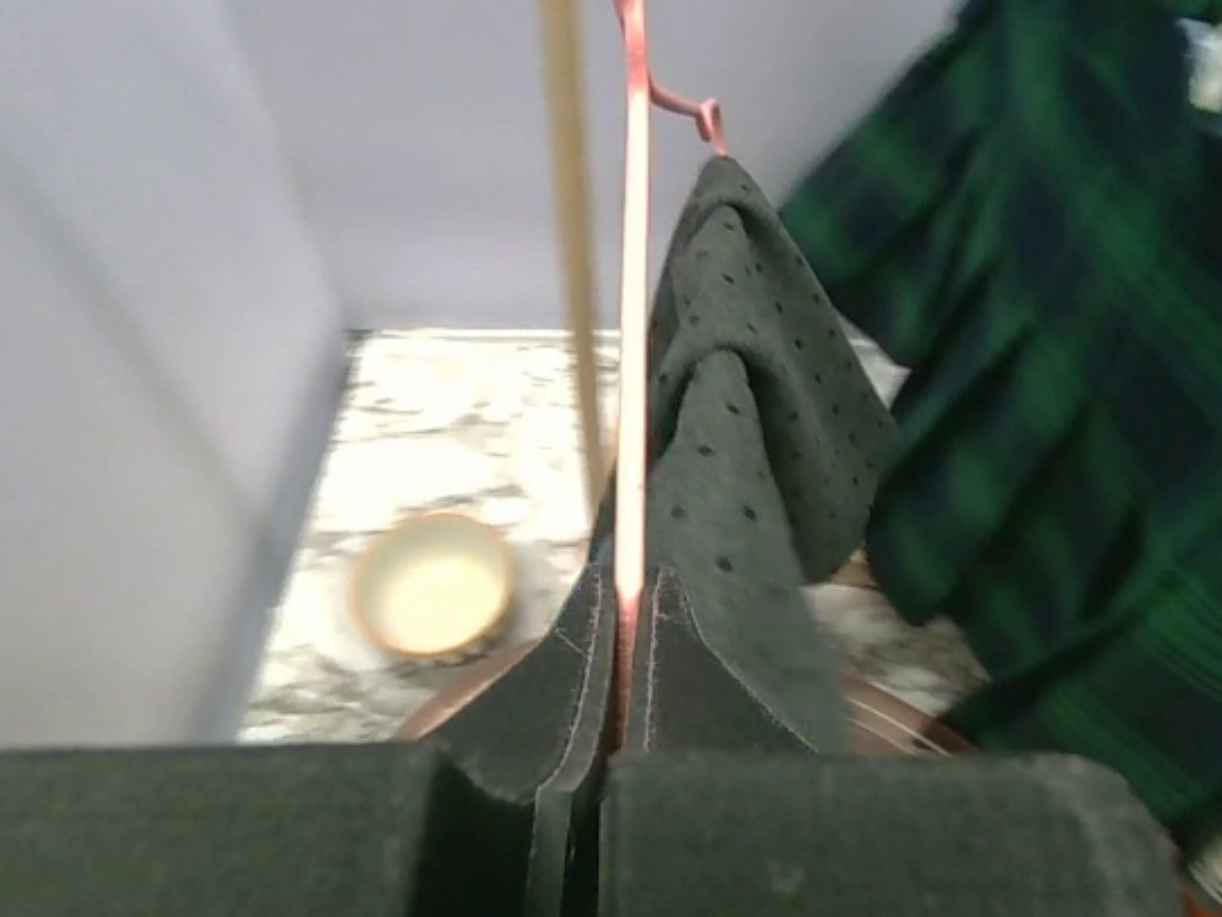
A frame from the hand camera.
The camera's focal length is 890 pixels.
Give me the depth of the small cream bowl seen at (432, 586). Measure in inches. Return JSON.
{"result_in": 25.4}

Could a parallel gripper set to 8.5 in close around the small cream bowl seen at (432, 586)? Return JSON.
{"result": true}

